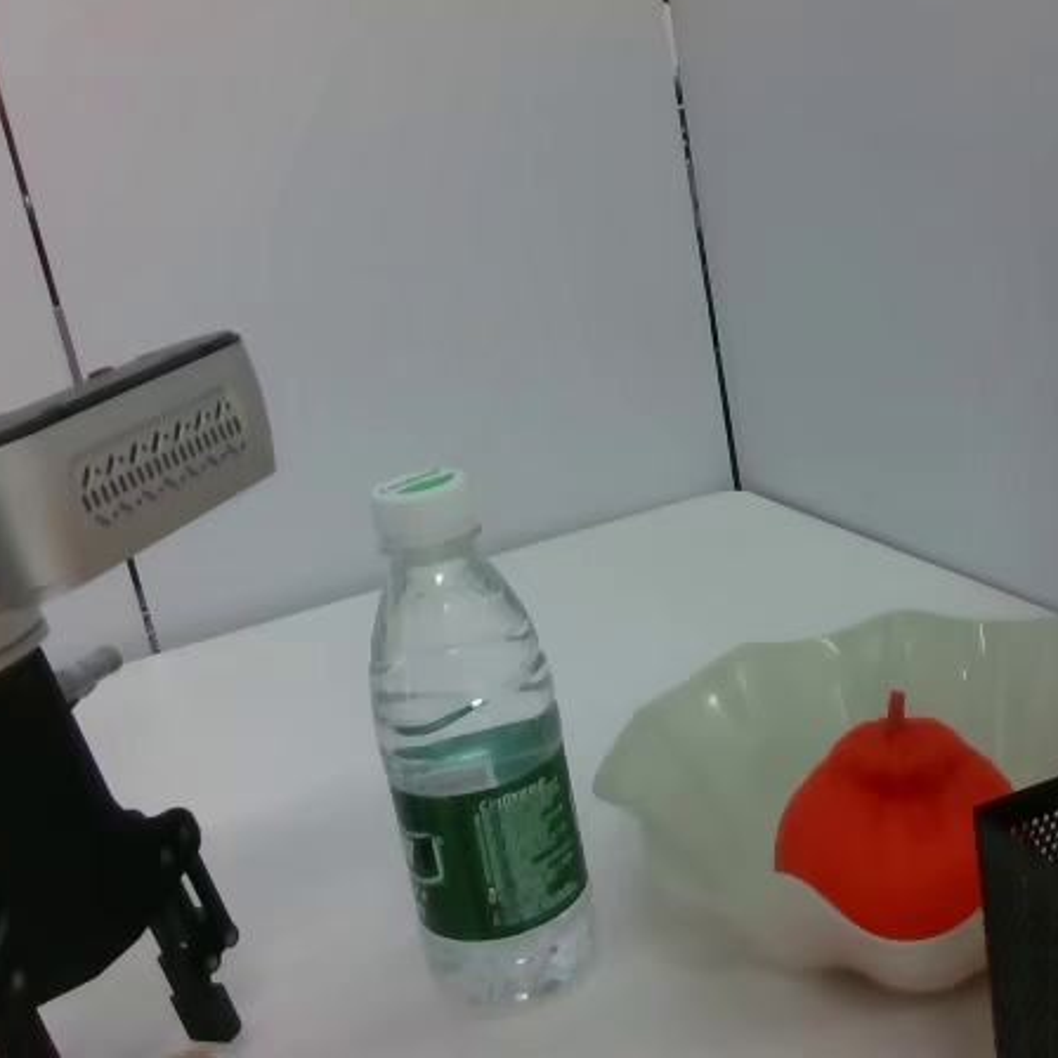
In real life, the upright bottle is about 0.179 m long.
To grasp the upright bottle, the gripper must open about 0.058 m.
